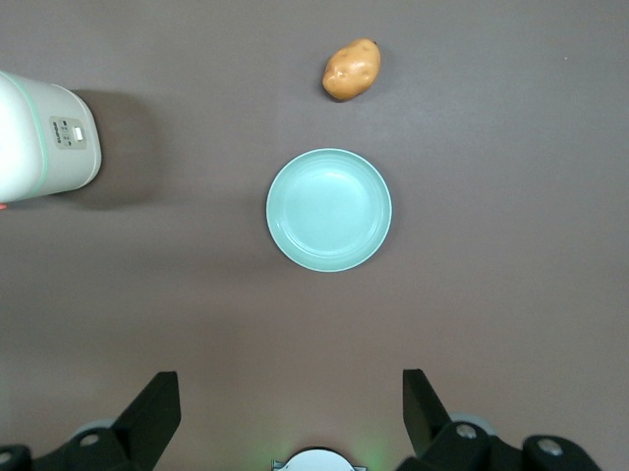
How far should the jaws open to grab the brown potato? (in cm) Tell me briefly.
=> Close to 9.0 centimeters.
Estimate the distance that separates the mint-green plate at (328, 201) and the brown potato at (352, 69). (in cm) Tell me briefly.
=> Around 19.9 centimeters, point to point.
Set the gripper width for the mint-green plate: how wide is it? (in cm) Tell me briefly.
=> 19.8 centimeters wide.
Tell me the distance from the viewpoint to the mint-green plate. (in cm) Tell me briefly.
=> Roughly 60.9 centimeters from the viewpoint.
